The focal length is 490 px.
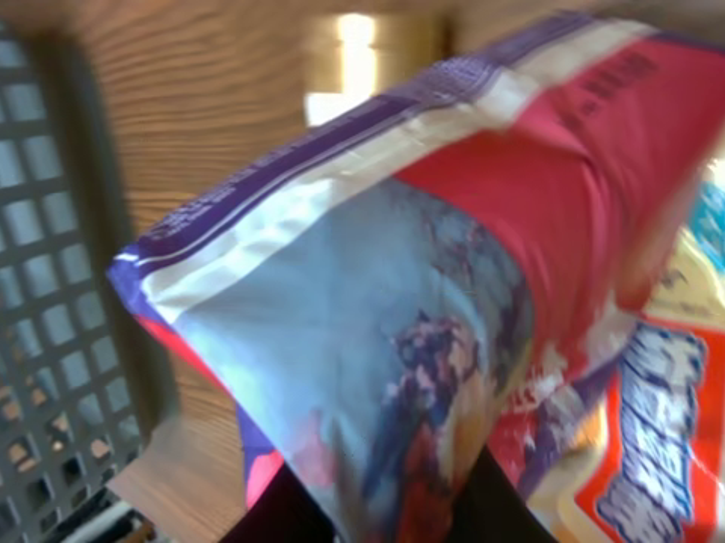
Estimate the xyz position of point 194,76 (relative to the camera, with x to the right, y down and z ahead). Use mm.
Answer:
(-97, -113, 285)

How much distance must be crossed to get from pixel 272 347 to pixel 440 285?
2.6cm

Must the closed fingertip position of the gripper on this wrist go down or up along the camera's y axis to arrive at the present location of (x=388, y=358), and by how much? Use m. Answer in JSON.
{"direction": "up", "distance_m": 0.022}

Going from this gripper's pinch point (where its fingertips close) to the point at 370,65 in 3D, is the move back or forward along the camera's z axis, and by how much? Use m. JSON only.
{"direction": "forward", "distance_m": 0.069}

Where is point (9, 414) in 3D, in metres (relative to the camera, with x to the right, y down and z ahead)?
(-0.241, 0.098, 0.342)

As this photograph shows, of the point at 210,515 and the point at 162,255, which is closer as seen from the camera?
the point at 162,255

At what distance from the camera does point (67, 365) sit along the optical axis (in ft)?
1.204

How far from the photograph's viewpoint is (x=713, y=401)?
0.139m

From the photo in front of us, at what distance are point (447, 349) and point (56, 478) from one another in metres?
0.418

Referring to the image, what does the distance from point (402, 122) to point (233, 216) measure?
0.120 feet

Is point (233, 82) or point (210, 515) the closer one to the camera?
point (233, 82)

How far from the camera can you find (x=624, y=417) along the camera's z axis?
0.158m

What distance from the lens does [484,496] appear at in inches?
2.54

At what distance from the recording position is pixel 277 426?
0.064 meters

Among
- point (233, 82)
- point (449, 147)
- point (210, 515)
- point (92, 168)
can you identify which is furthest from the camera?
point (210, 515)

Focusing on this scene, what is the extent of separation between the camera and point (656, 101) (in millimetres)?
107

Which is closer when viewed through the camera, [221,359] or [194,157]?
[221,359]

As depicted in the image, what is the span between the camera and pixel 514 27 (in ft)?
0.560

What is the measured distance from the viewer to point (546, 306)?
84 mm

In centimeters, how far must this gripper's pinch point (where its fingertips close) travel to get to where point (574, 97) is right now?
8.3

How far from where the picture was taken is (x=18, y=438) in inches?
13.76

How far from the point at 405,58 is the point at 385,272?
4.68 inches

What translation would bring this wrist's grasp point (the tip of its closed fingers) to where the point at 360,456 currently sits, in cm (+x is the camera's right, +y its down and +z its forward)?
(-0.3, -1.0, -3.2)

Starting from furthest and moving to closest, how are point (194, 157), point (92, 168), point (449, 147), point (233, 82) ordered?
point (92, 168) > point (194, 157) > point (233, 82) > point (449, 147)

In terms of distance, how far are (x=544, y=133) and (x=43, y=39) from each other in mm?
379

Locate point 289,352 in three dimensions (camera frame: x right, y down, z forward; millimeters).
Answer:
(-10, 11, 68)

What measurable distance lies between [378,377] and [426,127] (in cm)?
5.0
